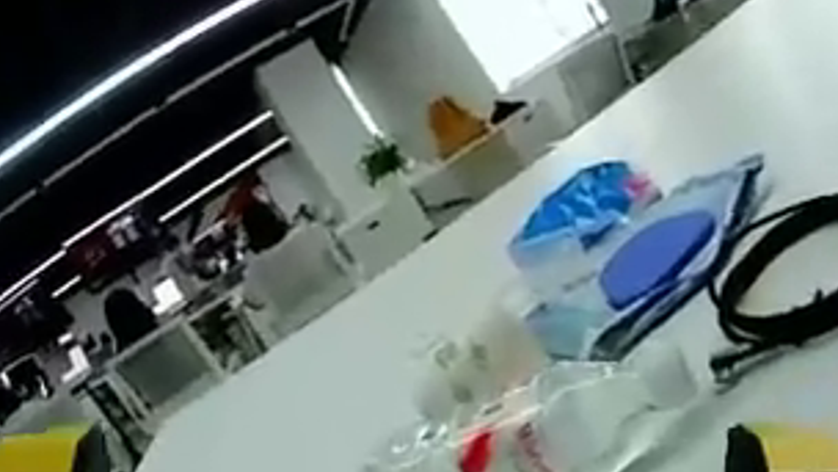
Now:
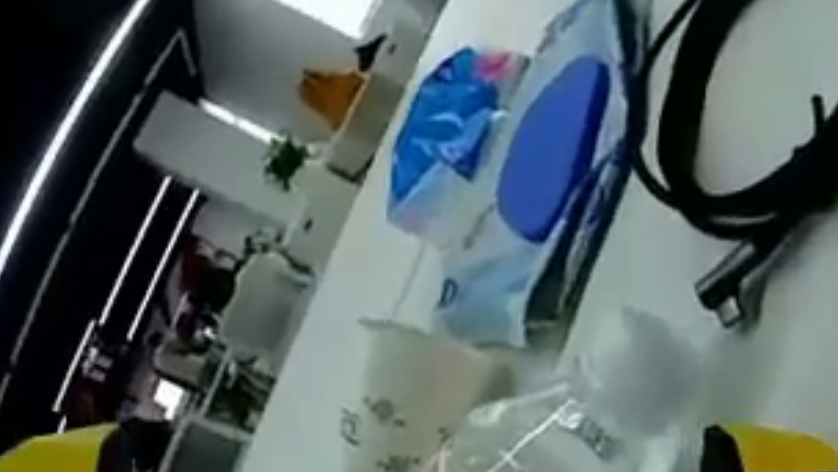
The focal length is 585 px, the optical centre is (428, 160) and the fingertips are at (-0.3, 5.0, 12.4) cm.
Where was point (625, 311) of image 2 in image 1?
[673, 346]
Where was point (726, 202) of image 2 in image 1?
[743, 321]
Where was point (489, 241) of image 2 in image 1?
[584, 293]
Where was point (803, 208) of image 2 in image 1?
[783, 340]
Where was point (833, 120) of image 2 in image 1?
[823, 301]
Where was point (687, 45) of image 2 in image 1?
[771, 235]
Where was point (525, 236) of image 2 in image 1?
[611, 301]
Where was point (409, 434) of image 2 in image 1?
[484, 378]
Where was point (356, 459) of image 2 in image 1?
[436, 377]
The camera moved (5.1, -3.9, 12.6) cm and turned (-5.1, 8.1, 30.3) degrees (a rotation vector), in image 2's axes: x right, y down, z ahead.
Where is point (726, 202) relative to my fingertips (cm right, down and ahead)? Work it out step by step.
Match in image 1: (743, 321)
Lens distortion: too large to triangulate
Estimated depth ≈ 16.1 cm
Right of the camera ≈ 9.1 cm
Down from the camera ≈ 1.3 cm
Offset = (right, down, depth) - fingertips = (9.1, 1.3, 16.1) - (-0.3, 5.0, 12.4) = (9.4, -3.7, 3.7) cm
Between the fingers? no
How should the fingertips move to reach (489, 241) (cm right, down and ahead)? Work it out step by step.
Match in image 1: (584, 293)
Lens distortion: small
Without the rotation = (584, 293) rotated by (5.1, -8.1, -30.3) degrees = (531, 167)
Parallax in y = 167 - 241 = -74 px
Pixels from centre = 167 - 160 = 7 px
Depth = (focal length × move down - pixels from centre × move ahead) / parallax = (585 × (-3.9) - 7 × 12.6) / (-74) = (-2281.5 - 88.2) / (-74) = -2369.7 / (-74) = 32.0 cm
Right of the camera = (x - centre x) × depth / focal length = (489 - 428) × 32.0 / 585 = 3.3 cm
Down from the camera = (y - centre y) × depth / focal length = (241 - 160) × 32.0 / 585 = 4.4 cm
Offset = (right, down, depth) - fingertips = (3.3, 4.4, 32.0) - (-0.3, 5.0, 12.4) = (3.6, -0.6, 19.6) cm
Between the fingers? no
